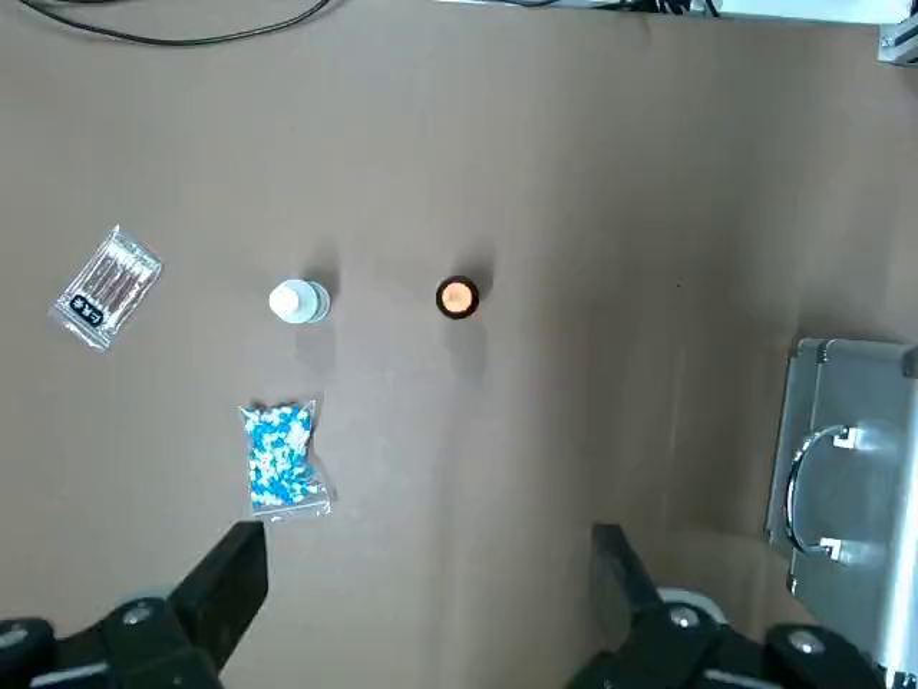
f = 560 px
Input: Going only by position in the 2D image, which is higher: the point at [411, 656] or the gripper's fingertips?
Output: In the 2D image, the gripper's fingertips appear higher than the point at [411, 656].
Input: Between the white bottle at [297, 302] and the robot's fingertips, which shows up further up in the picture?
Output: In the picture, the white bottle at [297, 302] appears further up.
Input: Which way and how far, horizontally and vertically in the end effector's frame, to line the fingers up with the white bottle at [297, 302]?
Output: The alignment correction needed for the white bottle at [297, 302] in the end effector's frame is 160 mm to the left and 50 mm up.
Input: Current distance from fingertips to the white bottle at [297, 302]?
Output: Measured at the fingertips, my distance to the white bottle at [297, 302] is 434 mm.
